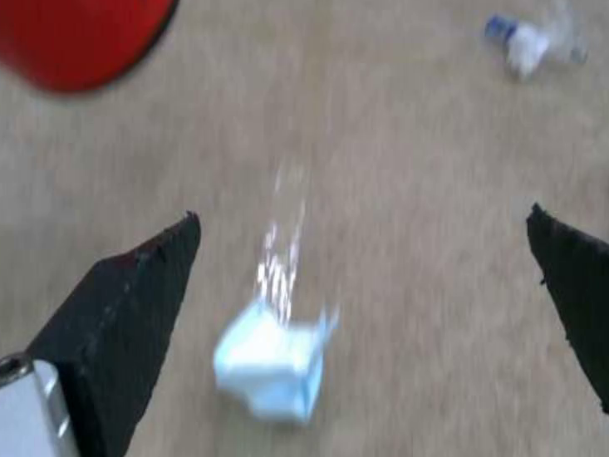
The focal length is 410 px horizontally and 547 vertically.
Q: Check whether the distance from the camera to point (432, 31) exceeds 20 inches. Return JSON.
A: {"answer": true}
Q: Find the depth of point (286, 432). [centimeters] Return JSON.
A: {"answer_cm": 35.0}
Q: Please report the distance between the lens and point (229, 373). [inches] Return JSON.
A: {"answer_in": 13.0}
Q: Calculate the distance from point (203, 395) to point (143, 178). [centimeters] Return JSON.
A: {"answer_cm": 24.2}
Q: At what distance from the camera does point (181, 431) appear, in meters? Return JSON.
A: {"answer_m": 0.345}
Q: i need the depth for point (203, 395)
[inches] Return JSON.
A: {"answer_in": 14.3}
